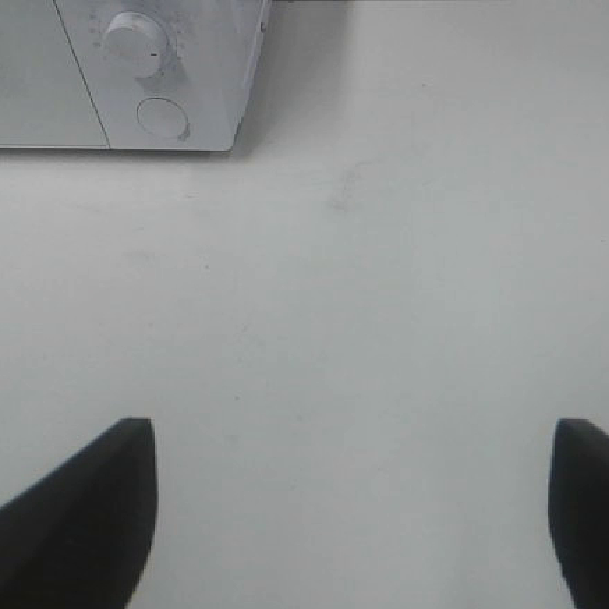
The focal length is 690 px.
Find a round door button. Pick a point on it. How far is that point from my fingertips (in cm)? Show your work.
Where the fingertips would meet: pixel (356, 466), depth ≈ 12.0 cm
Round door button: pixel (137, 41), depth ≈ 43.2 cm
Forward = object depth - fingertip depth = 43.2 - 12.0 = 31.2 cm
Right of the fingertips ≈ -13.5 cm
Down from the fingertips ≈ -18.2 cm
Total distance = √(forward² + right² + down²) = √(31.2² + (-13.5)² + (-18.2)²) = 38.6 cm
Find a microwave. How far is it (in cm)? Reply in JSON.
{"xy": [25, 62], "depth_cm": 46.8}
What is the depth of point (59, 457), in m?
0.379
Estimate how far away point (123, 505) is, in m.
0.102
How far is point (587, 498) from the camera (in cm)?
10.6
